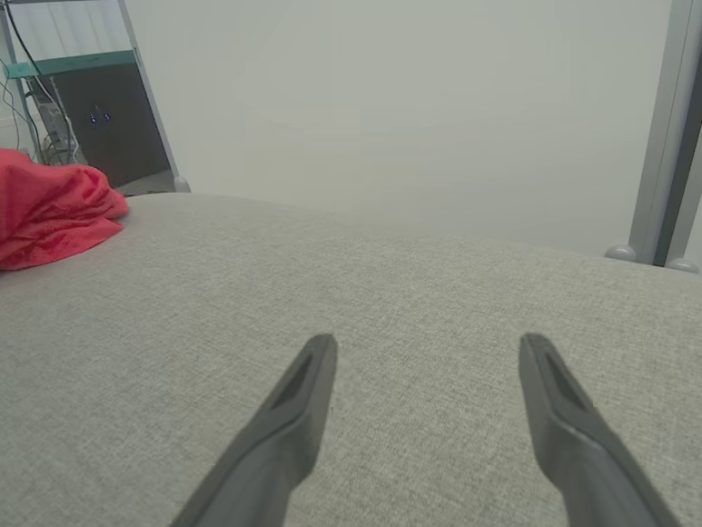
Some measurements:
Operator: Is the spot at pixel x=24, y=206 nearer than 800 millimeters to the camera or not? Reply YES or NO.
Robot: YES.
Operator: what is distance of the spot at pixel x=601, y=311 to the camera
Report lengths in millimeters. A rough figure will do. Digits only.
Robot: 208
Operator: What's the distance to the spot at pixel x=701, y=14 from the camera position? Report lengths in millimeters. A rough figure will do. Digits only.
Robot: 418
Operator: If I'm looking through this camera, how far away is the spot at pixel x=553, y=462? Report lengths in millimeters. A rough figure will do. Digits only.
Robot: 72
